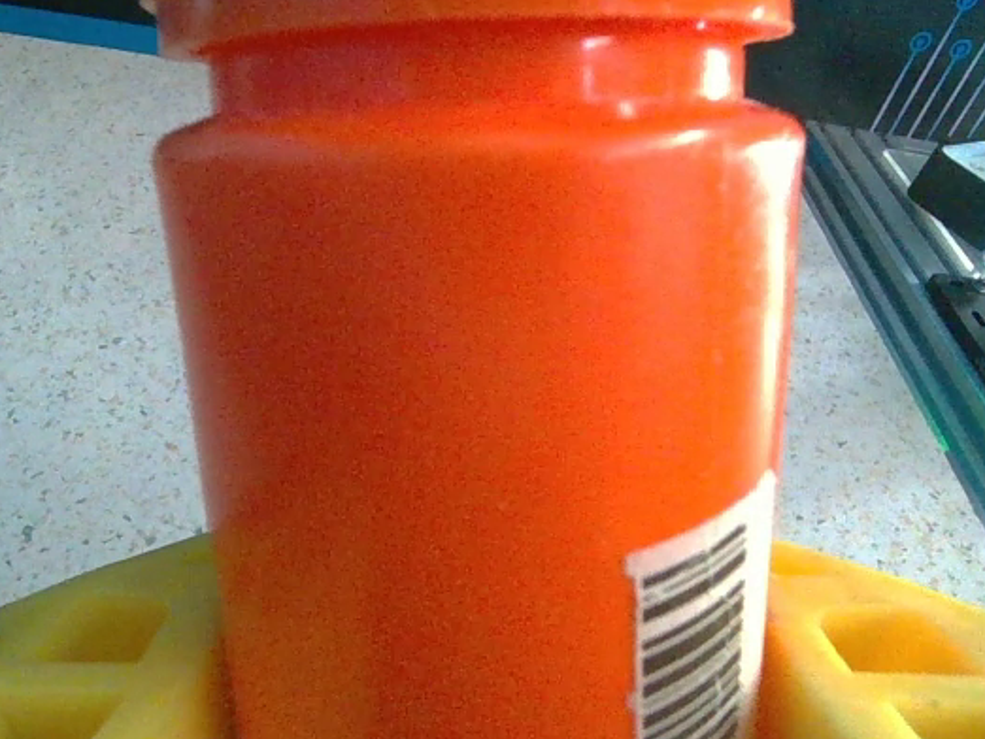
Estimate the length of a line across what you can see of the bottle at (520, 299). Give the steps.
True size ~ 4.6 cm
Edge pixels: (178, 299), (793, 299)
Apparent size = 793 - 178 = 615 px
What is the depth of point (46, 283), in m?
0.368
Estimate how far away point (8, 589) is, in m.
0.259
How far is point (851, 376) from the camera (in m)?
0.416
